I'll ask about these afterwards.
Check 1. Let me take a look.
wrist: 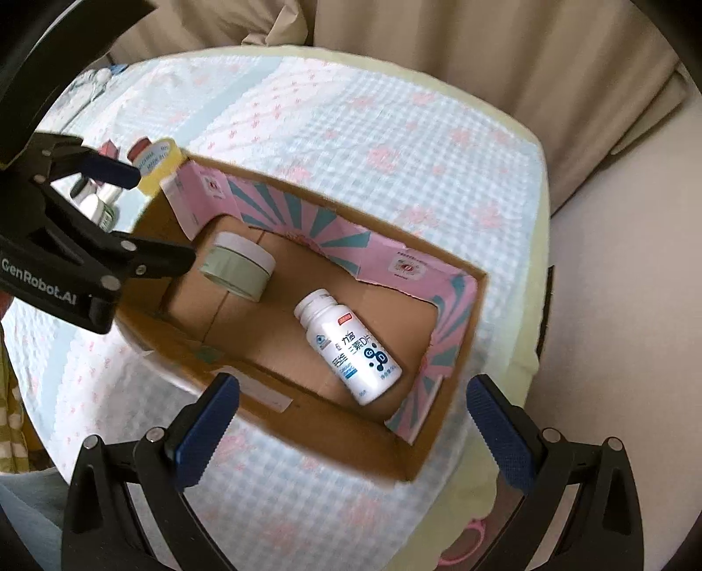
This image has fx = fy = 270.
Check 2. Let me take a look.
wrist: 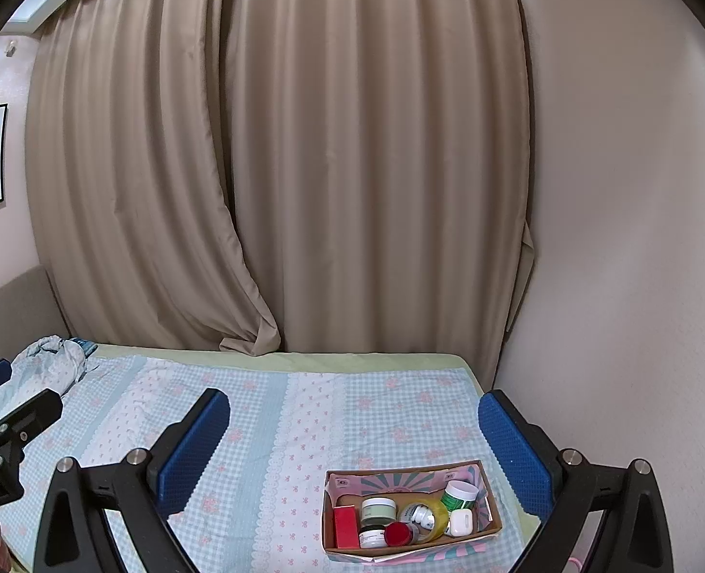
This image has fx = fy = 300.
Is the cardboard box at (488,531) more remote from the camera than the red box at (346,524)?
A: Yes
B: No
B: No
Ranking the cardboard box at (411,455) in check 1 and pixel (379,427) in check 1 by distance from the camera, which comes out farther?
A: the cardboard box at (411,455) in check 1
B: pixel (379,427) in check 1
B: pixel (379,427) in check 1
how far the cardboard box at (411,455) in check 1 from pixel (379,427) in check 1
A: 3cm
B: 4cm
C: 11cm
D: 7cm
D: 7cm
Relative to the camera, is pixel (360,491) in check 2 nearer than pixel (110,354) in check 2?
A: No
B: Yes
B: Yes
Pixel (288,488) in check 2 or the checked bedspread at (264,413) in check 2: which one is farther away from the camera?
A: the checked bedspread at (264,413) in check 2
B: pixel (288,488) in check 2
A: the checked bedspread at (264,413) in check 2
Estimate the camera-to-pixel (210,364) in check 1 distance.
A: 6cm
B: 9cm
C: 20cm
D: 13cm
C: 20cm
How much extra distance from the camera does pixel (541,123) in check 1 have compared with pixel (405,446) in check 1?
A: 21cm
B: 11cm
A: 21cm
